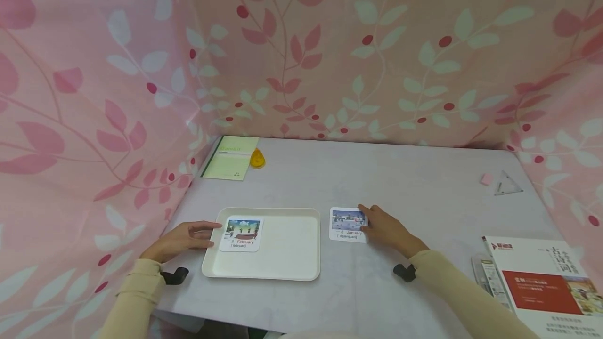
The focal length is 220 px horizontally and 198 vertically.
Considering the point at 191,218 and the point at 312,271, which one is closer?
the point at 312,271

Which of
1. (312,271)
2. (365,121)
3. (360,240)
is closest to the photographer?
(312,271)

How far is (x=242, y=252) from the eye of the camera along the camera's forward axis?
55.0 cm

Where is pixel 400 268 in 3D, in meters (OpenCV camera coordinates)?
(0.206, 0.233, 0.467)

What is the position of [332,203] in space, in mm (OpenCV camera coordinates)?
(80, 104, 616)

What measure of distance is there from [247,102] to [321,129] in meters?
0.259

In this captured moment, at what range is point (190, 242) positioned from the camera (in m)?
0.493

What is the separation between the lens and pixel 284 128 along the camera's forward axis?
754mm

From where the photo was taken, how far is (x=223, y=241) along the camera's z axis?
572mm

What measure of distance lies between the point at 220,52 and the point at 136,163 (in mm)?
353

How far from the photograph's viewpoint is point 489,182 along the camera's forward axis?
623 mm

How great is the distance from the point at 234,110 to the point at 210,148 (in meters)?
0.190

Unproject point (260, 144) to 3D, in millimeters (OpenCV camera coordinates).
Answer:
(-154, -100, 781)

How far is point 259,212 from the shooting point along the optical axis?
0.615 meters

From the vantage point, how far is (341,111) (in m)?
0.678

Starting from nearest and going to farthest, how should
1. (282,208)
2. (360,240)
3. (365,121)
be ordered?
(360,240)
(282,208)
(365,121)

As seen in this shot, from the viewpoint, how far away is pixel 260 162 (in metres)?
0.724

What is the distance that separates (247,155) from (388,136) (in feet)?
1.577

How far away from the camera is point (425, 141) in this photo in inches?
28.51

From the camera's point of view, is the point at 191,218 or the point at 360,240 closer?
the point at 360,240

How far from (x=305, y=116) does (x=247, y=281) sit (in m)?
0.529

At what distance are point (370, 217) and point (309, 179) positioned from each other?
0.217 metres

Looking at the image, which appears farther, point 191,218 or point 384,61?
point 191,218
